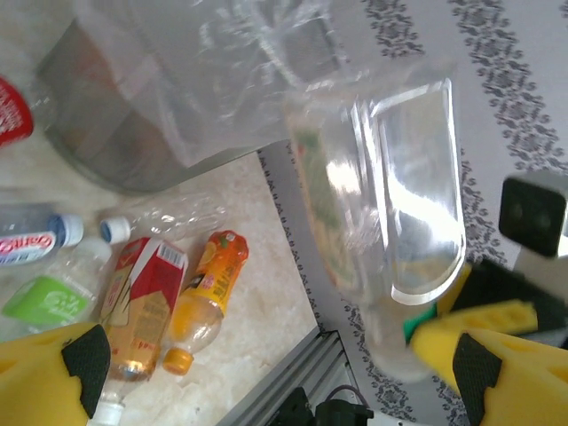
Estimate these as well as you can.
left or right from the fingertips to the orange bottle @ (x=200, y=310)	Left.
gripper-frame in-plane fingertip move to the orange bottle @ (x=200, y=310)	3.8 in to the left, 8.4 in down.
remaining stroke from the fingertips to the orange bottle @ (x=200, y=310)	10.1 in.
